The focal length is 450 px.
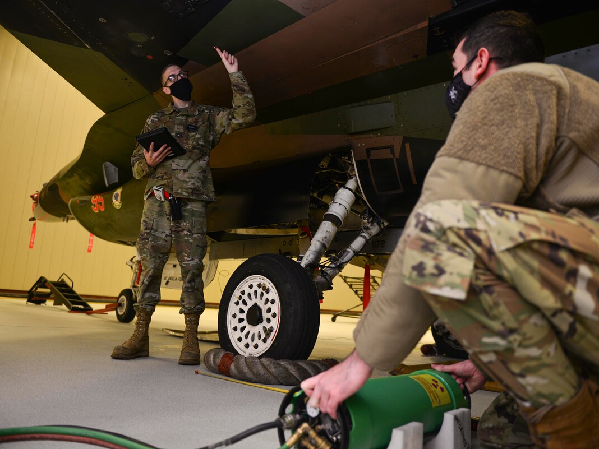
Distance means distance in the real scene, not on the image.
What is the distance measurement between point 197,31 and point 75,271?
8787mm

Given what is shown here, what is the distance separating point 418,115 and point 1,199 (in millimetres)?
9625

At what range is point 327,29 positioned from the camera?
251cm

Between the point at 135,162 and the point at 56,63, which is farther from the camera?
the point at 56,63

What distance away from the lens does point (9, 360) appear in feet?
7.71

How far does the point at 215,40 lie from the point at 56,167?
8790 mm

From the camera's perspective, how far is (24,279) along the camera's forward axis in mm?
9418

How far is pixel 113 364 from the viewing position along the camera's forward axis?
251 centimetres

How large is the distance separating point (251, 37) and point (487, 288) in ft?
7.93

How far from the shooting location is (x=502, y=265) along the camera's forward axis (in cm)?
79

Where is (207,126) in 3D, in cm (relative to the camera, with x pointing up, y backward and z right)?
(67, -305, -63)

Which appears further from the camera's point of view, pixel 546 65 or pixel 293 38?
pixel 293 38

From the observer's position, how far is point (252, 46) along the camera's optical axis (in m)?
2.81

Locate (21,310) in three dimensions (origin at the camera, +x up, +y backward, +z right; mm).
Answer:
(-1155, -5996, -3714)

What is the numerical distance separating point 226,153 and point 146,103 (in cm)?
90

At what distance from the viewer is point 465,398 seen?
1445mm

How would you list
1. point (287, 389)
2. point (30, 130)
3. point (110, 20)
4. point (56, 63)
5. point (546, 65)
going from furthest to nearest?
point (30, 130), point (56, 63), point (110, 20), point (287, 389), point (546, 65)

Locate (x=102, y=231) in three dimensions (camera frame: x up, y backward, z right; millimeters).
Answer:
(-76, -4680, -2061)

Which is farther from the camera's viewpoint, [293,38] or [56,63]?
[56,63]

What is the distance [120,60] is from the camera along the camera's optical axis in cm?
341

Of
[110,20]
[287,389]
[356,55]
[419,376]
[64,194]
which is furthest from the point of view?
[64,194]

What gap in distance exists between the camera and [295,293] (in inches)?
91.1

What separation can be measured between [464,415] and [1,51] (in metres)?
11.5
